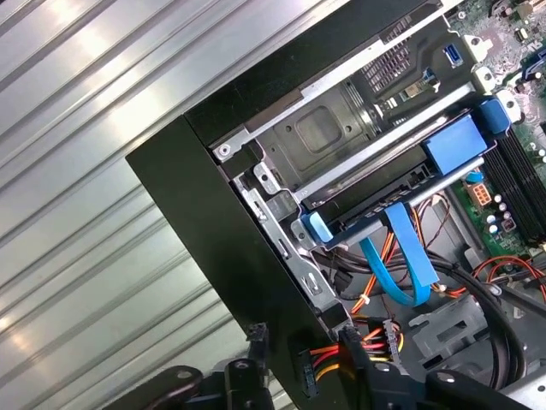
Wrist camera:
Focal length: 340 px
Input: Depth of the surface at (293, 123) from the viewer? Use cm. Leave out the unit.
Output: 33.2
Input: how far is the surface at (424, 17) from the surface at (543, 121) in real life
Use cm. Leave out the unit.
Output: 23.9
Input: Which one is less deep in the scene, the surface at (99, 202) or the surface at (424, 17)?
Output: surface at (424, 17)
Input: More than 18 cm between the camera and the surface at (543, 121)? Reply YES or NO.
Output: YES
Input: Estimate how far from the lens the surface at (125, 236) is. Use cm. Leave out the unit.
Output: 35.0
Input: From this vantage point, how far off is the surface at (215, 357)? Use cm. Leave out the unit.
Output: 36.3
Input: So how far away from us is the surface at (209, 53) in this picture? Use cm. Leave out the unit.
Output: 32.9
